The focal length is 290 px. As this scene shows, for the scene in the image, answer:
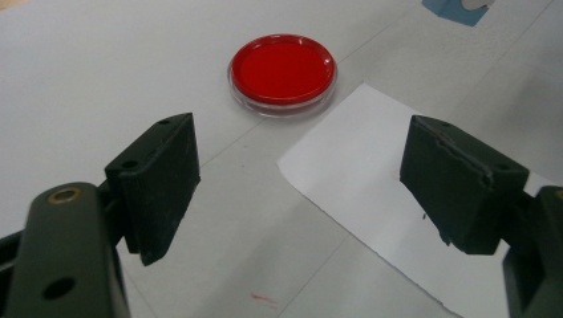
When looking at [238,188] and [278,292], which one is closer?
[278,292]

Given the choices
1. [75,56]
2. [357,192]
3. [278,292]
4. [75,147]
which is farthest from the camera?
[75,56]

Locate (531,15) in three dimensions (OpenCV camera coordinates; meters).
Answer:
(0.237, -0.137, 0.272)

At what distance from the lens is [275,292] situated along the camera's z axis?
0.138 metres

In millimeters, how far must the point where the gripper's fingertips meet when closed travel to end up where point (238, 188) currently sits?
73

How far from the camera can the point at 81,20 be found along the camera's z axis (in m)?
0.274

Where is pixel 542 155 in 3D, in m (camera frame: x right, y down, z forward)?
(0.165, -0.002, 0.181)

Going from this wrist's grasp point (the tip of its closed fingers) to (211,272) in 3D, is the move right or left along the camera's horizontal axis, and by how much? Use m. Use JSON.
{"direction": "left", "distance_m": 0.040}

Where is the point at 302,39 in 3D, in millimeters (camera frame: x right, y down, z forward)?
(16, -95, 226)

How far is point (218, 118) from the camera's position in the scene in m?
0.202

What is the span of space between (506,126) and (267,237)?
0.178 meters

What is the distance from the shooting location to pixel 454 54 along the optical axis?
9.41 inches

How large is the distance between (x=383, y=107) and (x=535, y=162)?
98mm

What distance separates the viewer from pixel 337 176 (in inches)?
6.84

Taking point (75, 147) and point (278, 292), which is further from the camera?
point (75, 147)

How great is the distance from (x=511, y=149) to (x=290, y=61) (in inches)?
6.30

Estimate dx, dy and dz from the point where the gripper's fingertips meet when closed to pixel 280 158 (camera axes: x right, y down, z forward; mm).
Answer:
(-5, 4, 74)

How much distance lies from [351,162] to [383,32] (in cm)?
14.7

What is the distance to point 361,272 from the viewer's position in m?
0.143

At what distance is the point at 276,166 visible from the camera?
179mm

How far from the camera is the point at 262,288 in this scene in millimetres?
139

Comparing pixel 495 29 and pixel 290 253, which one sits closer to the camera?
pixel 290 253

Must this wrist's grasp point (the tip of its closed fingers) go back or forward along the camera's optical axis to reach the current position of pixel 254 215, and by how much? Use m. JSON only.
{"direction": "forward", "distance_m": 0.053}

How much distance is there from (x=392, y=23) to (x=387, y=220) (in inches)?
7.78

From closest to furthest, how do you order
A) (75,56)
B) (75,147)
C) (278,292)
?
(278,292), (75,147), (75,56)

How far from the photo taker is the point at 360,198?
0.166m

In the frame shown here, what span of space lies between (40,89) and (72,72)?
0.085ft
